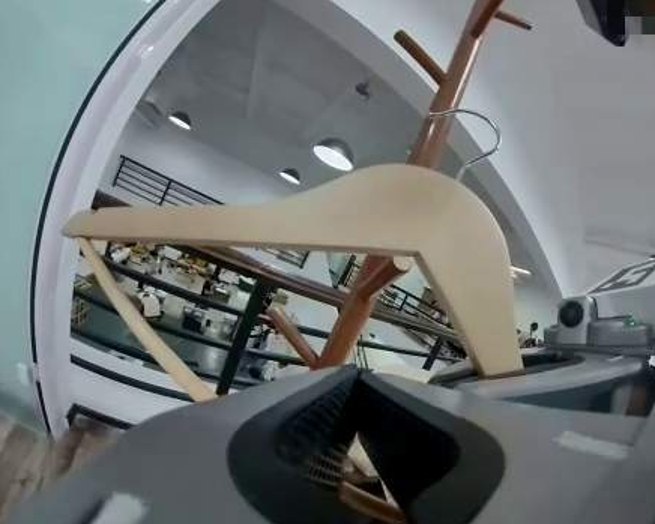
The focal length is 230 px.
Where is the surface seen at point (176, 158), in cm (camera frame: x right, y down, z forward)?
(-447.0, -297.9, 579.1)

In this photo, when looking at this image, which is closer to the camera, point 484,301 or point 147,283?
point 484,301

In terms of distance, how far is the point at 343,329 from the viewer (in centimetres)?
25.1

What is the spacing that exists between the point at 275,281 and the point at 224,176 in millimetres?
6663

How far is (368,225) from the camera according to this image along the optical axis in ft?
0.32

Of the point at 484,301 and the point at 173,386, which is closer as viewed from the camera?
the point at 484,301

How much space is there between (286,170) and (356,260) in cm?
429.5

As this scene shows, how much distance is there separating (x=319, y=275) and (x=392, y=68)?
21.032 feet

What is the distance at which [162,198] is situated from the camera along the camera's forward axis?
6.09 m

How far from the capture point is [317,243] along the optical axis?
0.329 ft

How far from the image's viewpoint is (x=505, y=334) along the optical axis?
0.08 m

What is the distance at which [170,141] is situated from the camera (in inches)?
220.40

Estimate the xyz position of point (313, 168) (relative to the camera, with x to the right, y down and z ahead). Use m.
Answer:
(-0.454, -2.728, 6.393)

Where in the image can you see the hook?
[498, 140]

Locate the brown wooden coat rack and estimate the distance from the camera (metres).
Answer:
(445, 104), 0.215 metres

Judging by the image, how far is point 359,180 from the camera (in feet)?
0.33

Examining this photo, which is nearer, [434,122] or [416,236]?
[416,236]

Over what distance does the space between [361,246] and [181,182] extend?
7735 millimetres

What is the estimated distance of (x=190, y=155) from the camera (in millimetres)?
5897
